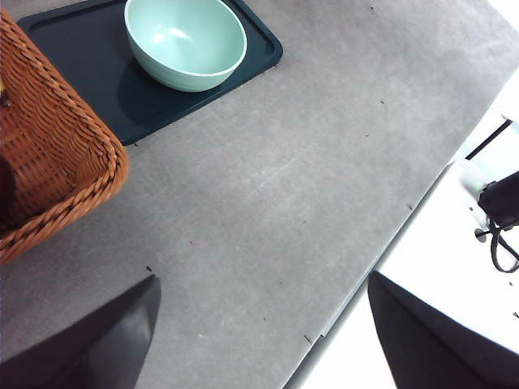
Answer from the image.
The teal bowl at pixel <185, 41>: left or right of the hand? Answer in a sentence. In this image, the teal bowl at pixel <185, 41> sits on the gripper's left.
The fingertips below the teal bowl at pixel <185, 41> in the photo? Yes.
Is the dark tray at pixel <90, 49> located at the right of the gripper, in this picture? no
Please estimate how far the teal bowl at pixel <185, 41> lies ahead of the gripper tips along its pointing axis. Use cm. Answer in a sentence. The along-axis distance from the fingertips to the teal bowl at pixel <185, 41> works out to 35.8 cm.
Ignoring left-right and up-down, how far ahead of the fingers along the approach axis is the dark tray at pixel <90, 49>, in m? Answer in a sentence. Moving straight along its axis, the tool tip reaches the level of the dark tray at pixel <90, 49> after 0.306 m.
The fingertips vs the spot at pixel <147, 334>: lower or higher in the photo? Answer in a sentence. In the photo, the fingertips appear higher than the spot at pixel <147, 334>.
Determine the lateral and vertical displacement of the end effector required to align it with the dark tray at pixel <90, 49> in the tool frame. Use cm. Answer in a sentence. The gripper should go 18.2 cm to the left and 7.9 cm up.
